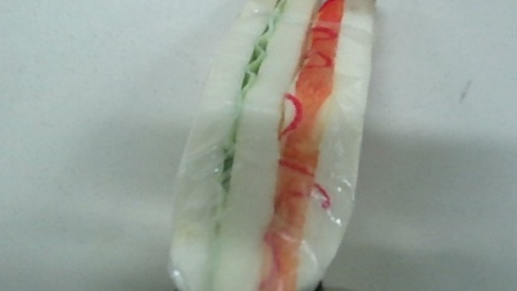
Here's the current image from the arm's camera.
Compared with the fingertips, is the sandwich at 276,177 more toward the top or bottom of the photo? top
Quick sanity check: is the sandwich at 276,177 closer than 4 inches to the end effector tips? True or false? true
